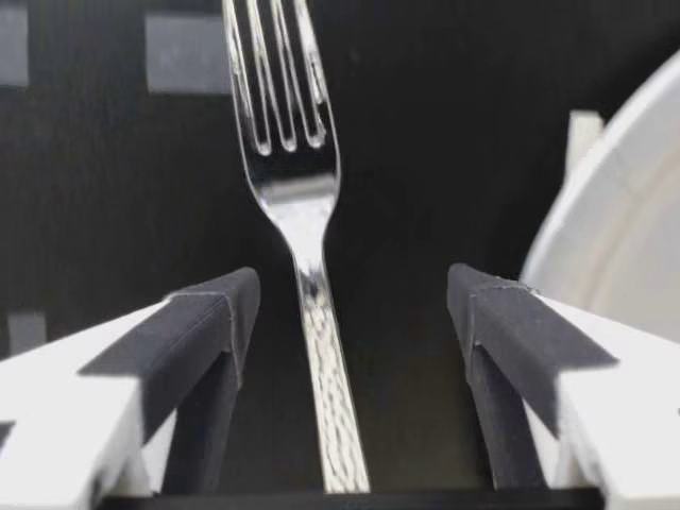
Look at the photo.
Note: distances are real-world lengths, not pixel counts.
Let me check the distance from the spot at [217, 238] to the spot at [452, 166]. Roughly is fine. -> 66 millimetres.
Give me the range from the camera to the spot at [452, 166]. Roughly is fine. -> 185 millimetres.
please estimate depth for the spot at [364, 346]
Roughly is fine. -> 194 millimetres.
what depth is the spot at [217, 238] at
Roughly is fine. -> 182 millimetres.
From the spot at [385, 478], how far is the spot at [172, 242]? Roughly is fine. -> 94 millimetres.
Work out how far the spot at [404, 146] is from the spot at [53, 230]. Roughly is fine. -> 95 millimetres.
